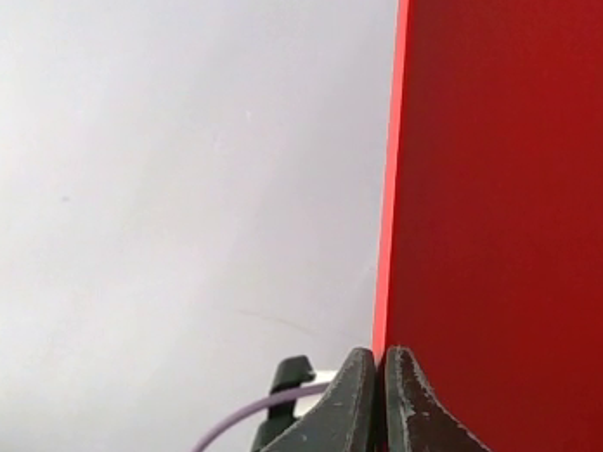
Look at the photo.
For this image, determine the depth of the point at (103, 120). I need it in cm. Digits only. 84.1
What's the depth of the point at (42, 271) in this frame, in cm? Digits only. 86.4
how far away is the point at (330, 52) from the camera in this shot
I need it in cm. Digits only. 83.5
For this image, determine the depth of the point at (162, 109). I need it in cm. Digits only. 84.1
